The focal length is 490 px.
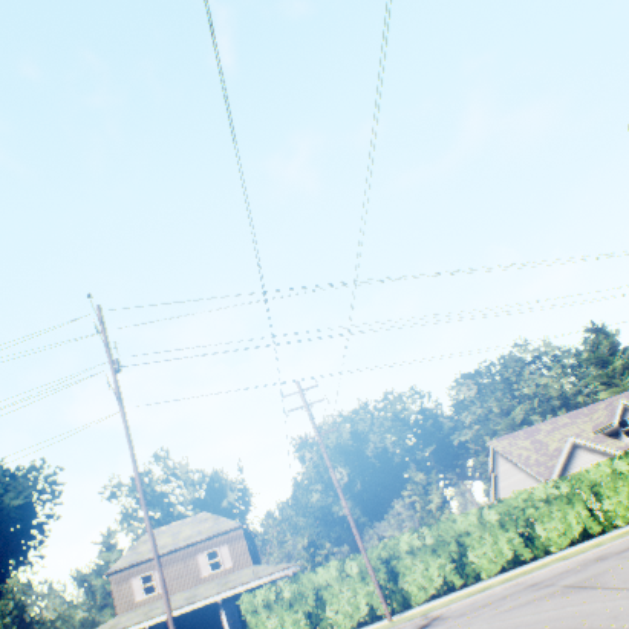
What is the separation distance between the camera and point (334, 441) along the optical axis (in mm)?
69365

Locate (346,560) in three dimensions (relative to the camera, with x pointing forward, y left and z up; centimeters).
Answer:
(2278, -151, -1224)

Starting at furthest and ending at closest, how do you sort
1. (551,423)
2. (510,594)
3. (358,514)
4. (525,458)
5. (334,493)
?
(334,493) → (358,514) → (551,423) → (525,458) → (510,594)

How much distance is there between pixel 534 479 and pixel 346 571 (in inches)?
805

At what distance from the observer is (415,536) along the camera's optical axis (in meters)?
23.3

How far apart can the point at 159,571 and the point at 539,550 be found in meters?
19.9

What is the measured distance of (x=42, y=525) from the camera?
44790 mm

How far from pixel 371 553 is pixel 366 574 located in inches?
56.8

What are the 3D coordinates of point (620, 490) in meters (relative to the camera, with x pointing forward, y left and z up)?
(25.14, -15.34, -9.18)

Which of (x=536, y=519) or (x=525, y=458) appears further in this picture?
(x=525, y=458)

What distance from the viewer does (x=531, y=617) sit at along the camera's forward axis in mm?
12982

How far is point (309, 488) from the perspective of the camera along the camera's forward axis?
69.1 metres

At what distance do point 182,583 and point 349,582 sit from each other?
16.8 m

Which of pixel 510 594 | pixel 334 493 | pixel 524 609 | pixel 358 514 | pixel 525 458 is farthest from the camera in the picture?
pixel 334 493

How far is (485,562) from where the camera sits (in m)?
22.9

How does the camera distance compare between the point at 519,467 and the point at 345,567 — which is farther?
the point at 519,467

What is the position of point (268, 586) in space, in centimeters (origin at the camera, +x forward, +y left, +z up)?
(2186, 225, -1322)

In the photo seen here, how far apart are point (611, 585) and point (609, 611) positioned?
2.95 meters

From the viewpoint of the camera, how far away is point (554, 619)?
39.5 ft

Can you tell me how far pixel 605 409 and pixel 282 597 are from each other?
96.1ft

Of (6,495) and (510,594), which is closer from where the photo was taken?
(510,594)

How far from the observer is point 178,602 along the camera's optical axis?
30.2 m

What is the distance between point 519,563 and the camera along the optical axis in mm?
24802
